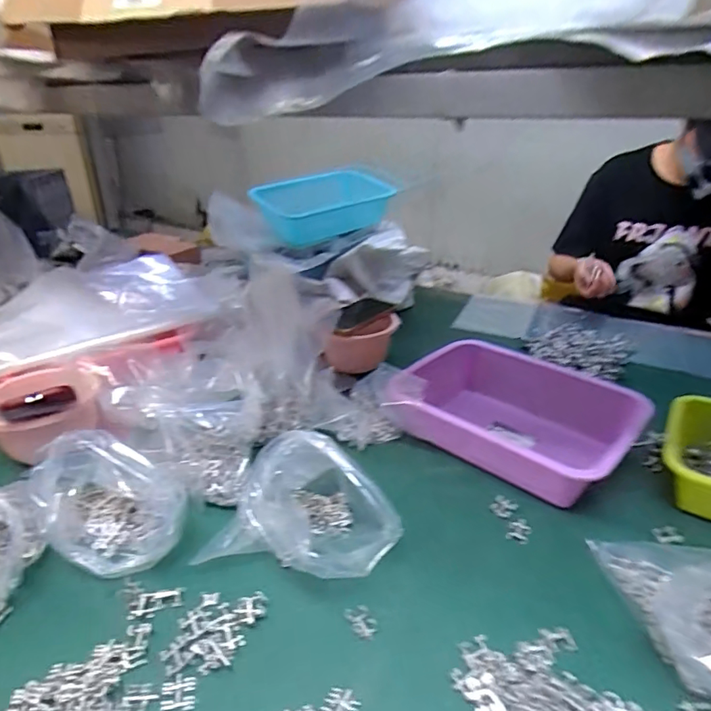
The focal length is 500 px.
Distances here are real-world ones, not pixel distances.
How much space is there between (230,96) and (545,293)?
1275mm

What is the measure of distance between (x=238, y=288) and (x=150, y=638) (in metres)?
0.649

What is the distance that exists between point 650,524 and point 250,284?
734 millimetres

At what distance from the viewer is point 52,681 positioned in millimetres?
422

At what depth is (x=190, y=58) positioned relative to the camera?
42.6 centimetres

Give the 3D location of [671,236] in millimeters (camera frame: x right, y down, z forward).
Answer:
(638, -240, 1017)

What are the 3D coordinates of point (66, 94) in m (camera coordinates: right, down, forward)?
(-0.323, -0.291, 0.561)

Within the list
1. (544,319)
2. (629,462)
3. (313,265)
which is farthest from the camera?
(544,319)

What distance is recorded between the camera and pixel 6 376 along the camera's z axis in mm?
738

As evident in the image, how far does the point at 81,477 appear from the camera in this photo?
541mm

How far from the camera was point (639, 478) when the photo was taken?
0.633 metres

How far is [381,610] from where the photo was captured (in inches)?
18.98

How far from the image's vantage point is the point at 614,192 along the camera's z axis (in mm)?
1057

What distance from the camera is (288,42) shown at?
1.139 feet

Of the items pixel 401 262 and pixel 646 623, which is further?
pixel 401 262

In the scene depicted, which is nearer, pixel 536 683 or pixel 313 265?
pixel 536 683

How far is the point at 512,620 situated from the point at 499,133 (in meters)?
1.360

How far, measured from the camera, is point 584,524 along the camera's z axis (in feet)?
1.876

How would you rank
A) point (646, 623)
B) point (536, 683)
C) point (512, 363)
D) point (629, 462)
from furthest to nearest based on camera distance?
point (512, 363) > point (629, 462) > point (646, 623) > point (536, 683)

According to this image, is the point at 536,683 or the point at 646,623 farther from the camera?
the point at 646,623

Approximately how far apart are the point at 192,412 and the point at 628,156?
972mm

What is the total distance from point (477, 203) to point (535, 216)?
0.236 m

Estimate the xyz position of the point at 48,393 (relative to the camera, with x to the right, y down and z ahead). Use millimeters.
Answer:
(-377, 46, 617)
